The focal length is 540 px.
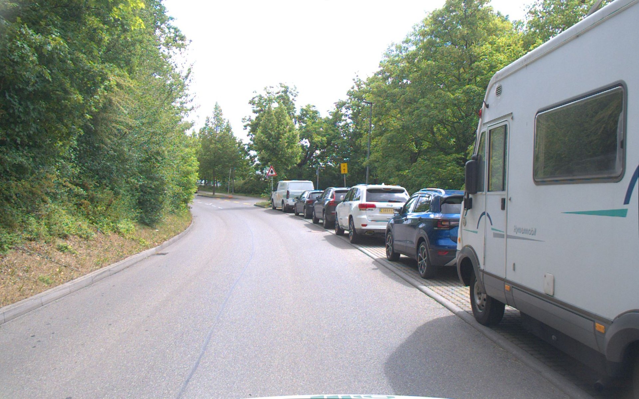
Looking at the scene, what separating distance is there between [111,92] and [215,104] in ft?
159

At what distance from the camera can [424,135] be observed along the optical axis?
27768 mm

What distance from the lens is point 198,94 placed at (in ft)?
59.0

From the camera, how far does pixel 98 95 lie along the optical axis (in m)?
10.5

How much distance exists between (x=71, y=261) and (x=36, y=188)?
4.60ft

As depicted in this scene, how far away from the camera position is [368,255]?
13652 mm

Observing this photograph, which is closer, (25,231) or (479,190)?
(479,190)

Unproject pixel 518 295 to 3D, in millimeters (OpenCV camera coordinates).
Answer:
(1818, 883, 5036)

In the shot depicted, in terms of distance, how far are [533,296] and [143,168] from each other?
1460 centimetres

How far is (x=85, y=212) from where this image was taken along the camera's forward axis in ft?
43.4

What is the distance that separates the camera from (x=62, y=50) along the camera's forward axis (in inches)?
298

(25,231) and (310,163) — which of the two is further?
(310,163)

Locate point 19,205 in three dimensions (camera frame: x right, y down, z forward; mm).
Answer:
(-5749, 172, 10124)

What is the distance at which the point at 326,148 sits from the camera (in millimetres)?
60612

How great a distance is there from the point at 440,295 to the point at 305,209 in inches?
830

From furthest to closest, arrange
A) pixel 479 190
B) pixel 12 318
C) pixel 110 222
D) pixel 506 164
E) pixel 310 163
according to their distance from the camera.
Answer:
pixel 310 163, pixel 110 222, pixel 12 318, pixel 479 190, pixel 506 164

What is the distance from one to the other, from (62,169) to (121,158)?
3684 mm

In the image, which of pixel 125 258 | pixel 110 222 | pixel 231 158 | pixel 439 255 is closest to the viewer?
pixel 439 255

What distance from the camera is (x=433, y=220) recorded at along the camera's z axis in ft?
31.1

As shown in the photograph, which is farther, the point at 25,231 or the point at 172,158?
the point at 172,158

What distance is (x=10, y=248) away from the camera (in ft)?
28.0

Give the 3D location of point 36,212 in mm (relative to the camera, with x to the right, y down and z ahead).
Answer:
(-5567, 308, 10359)

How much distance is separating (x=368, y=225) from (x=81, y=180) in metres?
7.82
